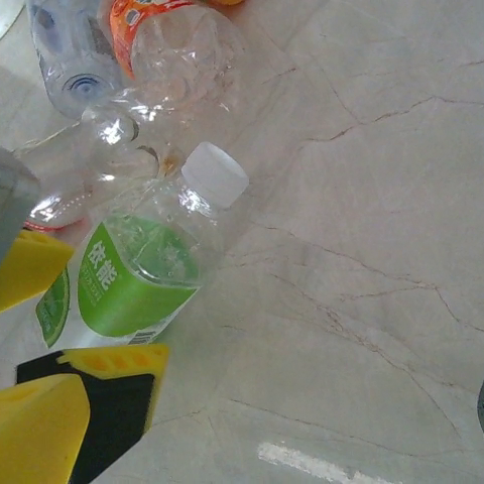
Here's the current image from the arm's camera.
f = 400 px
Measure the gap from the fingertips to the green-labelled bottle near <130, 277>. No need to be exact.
approx. 123mm
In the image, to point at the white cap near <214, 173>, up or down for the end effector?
up
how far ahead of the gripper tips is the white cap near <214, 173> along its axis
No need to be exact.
approx. 136mm
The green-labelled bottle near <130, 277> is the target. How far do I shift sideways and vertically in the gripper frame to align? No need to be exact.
left: 72mm and down: 27mm
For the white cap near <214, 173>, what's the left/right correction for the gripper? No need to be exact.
left: 35mm
